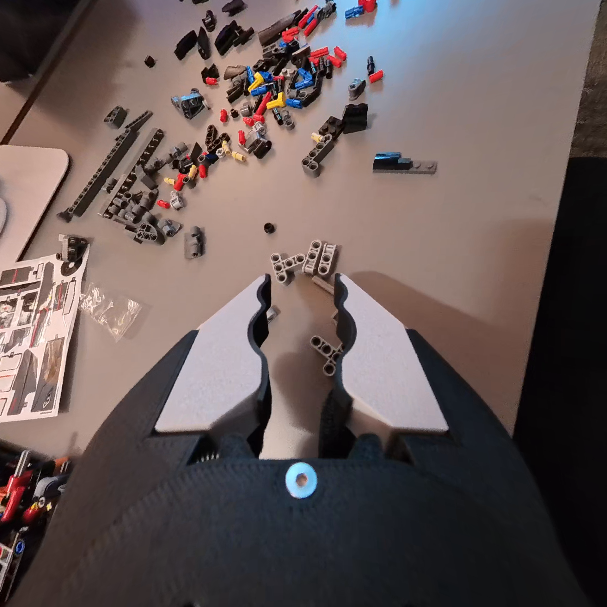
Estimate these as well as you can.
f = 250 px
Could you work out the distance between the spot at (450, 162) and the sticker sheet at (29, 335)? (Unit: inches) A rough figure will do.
14
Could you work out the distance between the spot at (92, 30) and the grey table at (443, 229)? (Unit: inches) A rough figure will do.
21
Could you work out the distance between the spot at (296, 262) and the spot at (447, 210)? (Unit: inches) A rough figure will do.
4
